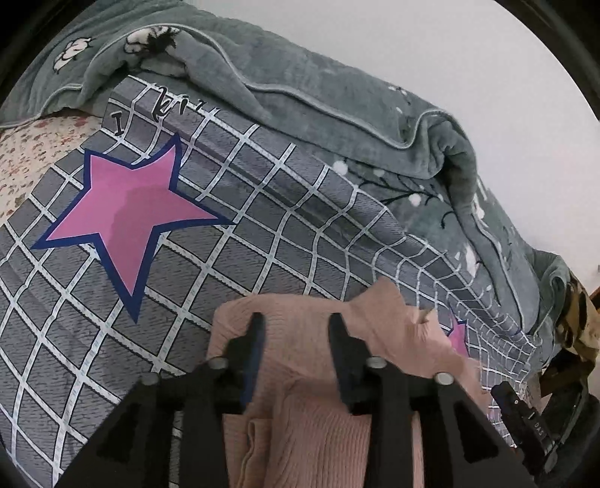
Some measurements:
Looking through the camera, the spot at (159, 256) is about 0.149 metres away.
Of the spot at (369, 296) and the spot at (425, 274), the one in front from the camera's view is the spot at (369, 296).
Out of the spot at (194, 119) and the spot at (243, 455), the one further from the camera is the spot at (194, 119).
